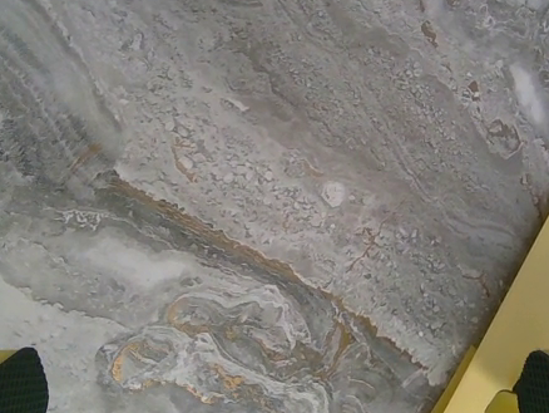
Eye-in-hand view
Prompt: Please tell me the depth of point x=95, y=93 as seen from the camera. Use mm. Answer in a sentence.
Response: Point x=95, y=93 lies at roughly 165 millimetres from the camera.

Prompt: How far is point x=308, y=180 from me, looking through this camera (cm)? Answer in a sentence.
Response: The camera sees point x=308, y=180 at a depth of 19.7 centimetres.

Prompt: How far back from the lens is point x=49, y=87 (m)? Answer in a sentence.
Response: Looking through the camera, point x=49, y=87 is about 0.160 metres away.

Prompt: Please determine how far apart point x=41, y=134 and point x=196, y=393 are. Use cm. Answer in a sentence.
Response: Going straight from point x=41, y=134 to point x=196, y=393 covers 10.9 centimetres.

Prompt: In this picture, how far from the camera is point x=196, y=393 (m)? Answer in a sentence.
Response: From the viewpoint of this photo, point x=196, y=393 is 0.189 metres away.

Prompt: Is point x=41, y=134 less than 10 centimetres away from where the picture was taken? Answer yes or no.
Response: no

